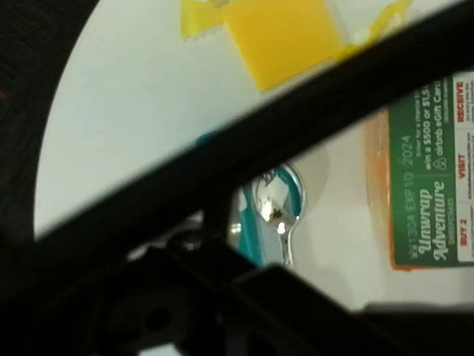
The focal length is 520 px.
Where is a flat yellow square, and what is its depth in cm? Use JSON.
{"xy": [283, 28], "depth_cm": 34.7}
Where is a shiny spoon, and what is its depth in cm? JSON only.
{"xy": [277, 201], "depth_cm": 34.7}
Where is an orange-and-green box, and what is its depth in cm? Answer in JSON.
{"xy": [443, 179], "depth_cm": 23.4}
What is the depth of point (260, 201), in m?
0.346
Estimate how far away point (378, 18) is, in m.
0.345
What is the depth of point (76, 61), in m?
0.369
